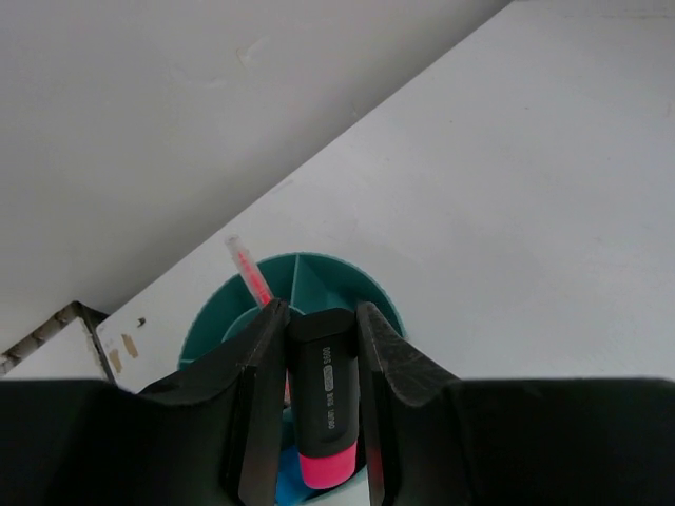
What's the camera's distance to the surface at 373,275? Around 358mm
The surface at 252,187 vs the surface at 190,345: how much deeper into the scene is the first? Around 188mm
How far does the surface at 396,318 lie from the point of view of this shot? Around 243mm
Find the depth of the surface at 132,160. Around 361mm
